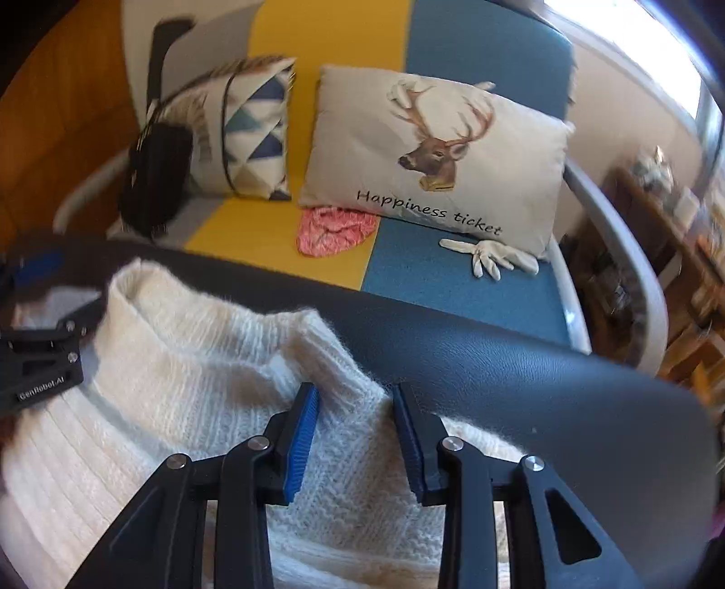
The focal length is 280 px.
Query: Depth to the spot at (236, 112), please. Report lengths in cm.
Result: 41.5 cm
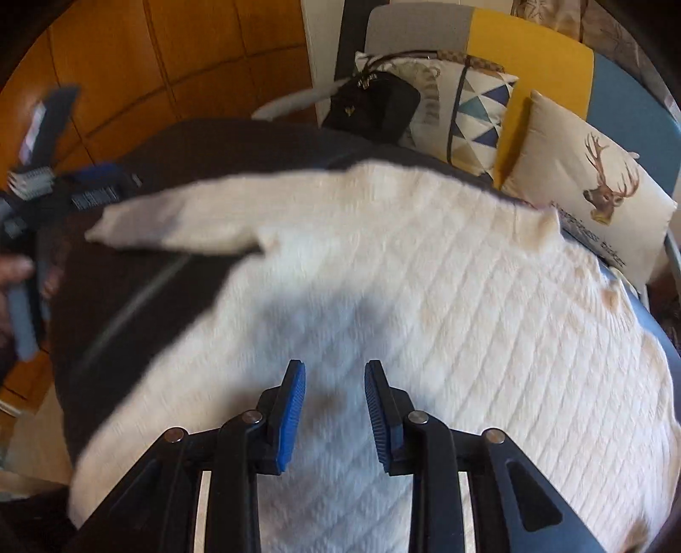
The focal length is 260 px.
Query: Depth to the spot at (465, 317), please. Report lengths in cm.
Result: 15.6 cm
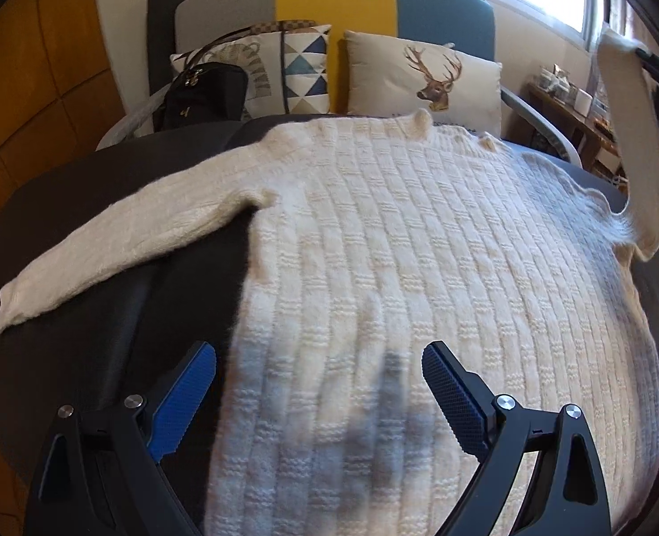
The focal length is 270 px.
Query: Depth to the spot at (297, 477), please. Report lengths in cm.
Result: 10.2 cm
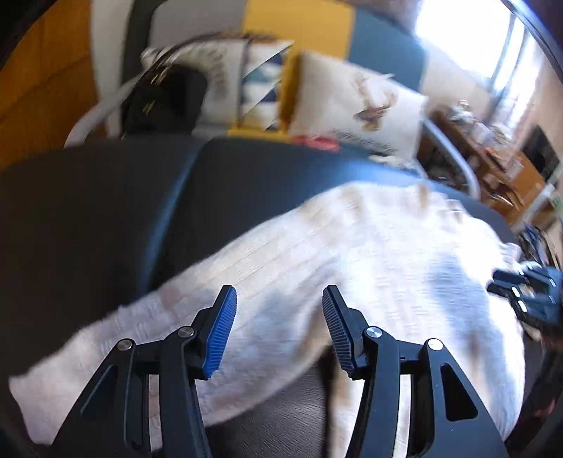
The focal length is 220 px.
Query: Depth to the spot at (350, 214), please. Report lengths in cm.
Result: 23.0 cm
